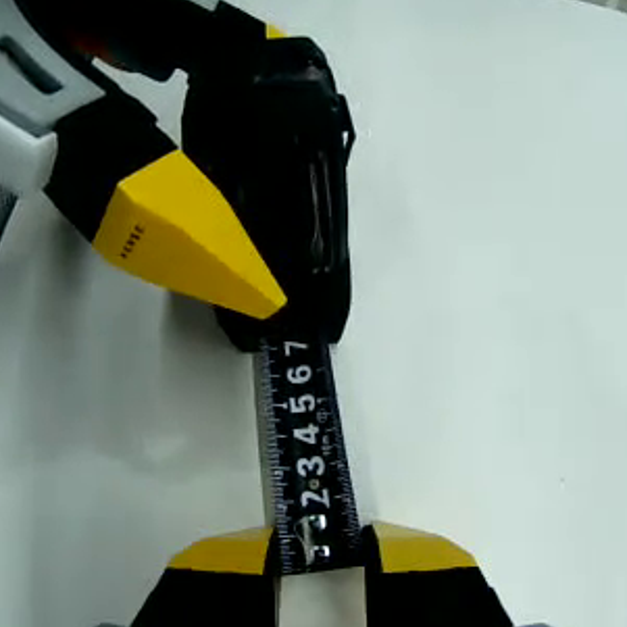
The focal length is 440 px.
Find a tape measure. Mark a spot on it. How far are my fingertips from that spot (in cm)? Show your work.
Where the fingertips would meet: at (321, 523), depth ≈ 12.5 cm
Tape measure: at (303, 453), depth ≈ 12.4 cm
Forward = object depth − fingertip depth = 12.4 − 12.5 = -0.1 cm
Right of the fingertips ≈ -0.6 cm
Down from the fingertips ≈ -2.4 cm
Straight-line distance = √(forward² + right² + down²) = √((-0.1)² + (-0.6)² + (-2.4)²) = 2.5 cm
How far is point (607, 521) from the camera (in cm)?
11.5
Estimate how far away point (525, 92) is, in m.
0.234
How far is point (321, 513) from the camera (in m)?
0.116
